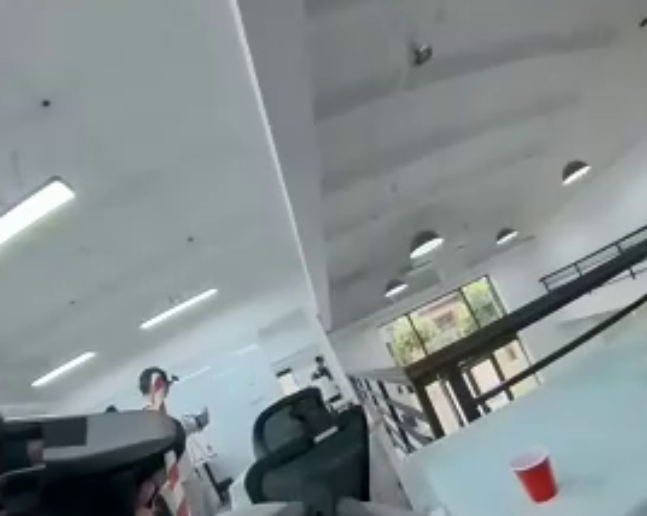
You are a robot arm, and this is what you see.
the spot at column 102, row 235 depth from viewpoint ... 4.114 meters
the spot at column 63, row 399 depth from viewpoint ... 6.137 meters
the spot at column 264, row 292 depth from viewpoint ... 6.573 meters
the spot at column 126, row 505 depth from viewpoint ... 0.174 meters
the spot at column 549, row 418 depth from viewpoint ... 0.845 meters
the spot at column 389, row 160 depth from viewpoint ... 5.174 meters
